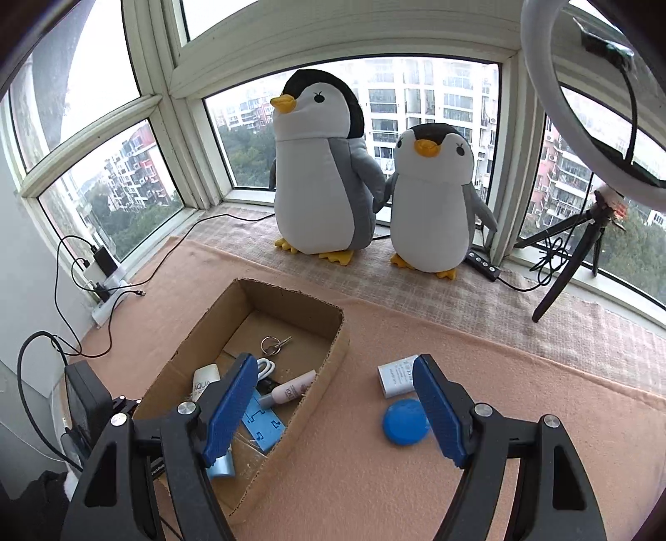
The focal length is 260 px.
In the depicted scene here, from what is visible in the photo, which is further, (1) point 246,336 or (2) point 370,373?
(1) point 246,336

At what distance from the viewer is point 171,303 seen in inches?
16.09

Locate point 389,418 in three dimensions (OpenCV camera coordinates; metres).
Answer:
(0.055, 0.130, 0.230)

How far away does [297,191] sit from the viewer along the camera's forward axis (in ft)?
1.170

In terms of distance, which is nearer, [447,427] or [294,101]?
[447,427]

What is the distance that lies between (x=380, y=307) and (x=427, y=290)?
76mm

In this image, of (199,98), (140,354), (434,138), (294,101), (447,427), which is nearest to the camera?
(447,427)

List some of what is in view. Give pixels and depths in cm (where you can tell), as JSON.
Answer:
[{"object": "white rectangular pack", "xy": [396, 375], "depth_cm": 25.3}, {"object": "blue disc", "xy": [406, 420], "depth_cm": 22.6}, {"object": "black tripod", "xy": [579, 250]}, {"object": "box", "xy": [291, 300], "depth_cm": 30.3}, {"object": "power strip", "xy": [103, 313]}]

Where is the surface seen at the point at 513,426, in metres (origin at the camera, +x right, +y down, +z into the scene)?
(0.060, 0.047, 0.062)

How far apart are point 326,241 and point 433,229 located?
6.54 inches

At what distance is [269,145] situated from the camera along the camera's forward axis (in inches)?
19.98

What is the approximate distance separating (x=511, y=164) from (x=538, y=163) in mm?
42

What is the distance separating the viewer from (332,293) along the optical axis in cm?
37.0

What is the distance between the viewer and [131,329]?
0.380m

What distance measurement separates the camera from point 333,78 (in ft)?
0.856

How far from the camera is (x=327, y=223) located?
377 millimetres

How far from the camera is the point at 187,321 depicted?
0.374m

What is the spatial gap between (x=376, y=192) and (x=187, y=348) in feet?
1.044
